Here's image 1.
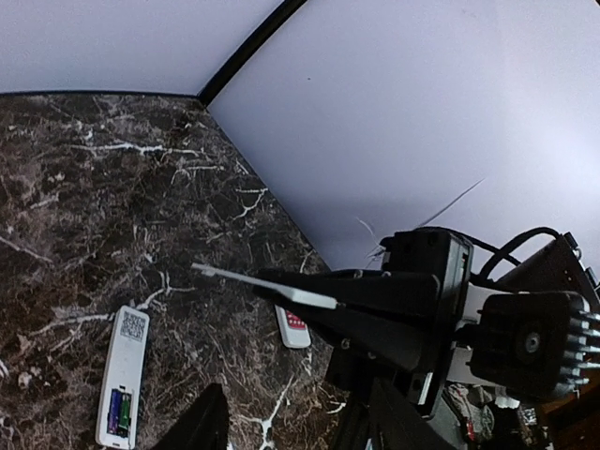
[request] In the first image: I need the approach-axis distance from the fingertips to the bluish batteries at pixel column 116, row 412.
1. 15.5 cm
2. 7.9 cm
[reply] 2
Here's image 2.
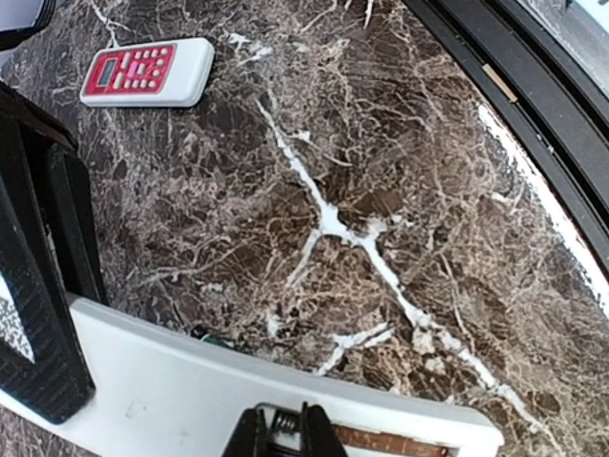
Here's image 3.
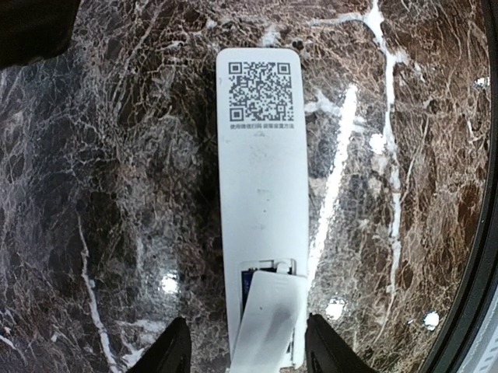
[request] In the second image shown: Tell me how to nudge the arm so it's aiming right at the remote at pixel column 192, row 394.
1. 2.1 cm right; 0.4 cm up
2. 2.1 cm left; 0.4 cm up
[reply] 2
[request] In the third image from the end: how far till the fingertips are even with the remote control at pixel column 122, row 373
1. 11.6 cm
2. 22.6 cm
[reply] 1
